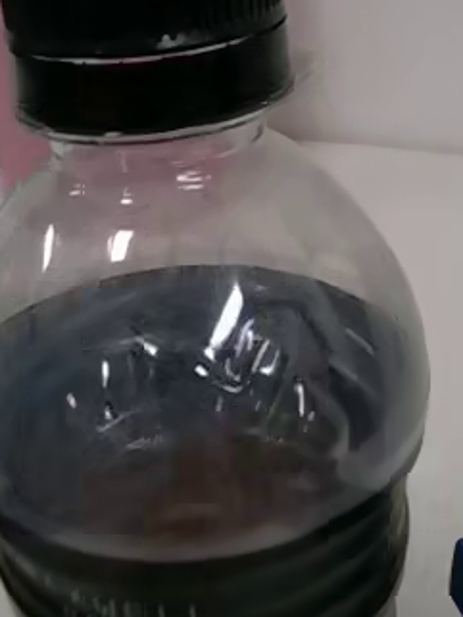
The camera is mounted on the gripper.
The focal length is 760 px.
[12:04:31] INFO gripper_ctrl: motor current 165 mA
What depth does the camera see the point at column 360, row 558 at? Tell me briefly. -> Depth: 101 mm.
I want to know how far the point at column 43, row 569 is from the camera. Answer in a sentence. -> I'd say 92 mm.
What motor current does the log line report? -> 165 mA
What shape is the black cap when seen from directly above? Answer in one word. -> round
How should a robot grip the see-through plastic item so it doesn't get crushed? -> gently, without squeezing hard
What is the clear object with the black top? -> a plastic bottle
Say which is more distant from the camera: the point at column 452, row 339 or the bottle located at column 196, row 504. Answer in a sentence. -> That's the point at column 452, row 339.
